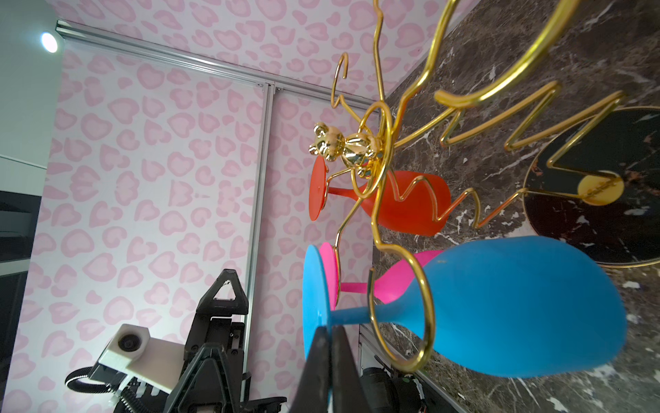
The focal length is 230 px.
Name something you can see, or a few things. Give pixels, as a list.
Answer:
- gold wire wine glass rack (375, 143)

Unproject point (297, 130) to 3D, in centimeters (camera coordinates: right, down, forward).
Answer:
(-10.6, -25.0, 80.8)

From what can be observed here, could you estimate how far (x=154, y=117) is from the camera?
69.2cm

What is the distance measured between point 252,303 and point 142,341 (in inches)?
18.21

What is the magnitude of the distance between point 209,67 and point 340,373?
0.88 meters

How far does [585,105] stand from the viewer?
0.28 m

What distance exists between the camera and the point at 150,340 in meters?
0.27

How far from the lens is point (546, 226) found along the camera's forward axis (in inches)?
11.53

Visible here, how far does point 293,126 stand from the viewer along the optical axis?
0.81 m

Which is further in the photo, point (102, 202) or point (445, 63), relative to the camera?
point (102, 202)

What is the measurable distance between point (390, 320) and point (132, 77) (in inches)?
36.34

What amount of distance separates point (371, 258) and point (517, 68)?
2.712ft

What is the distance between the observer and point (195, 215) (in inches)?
27.82

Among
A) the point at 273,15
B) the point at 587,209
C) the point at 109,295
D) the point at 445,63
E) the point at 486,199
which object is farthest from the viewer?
the point at 109,295

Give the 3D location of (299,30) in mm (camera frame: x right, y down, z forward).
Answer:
(-73, -427, 598)

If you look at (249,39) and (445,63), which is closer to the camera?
(445,63)

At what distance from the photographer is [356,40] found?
24.04 inches

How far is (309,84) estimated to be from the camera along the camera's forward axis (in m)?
0.80
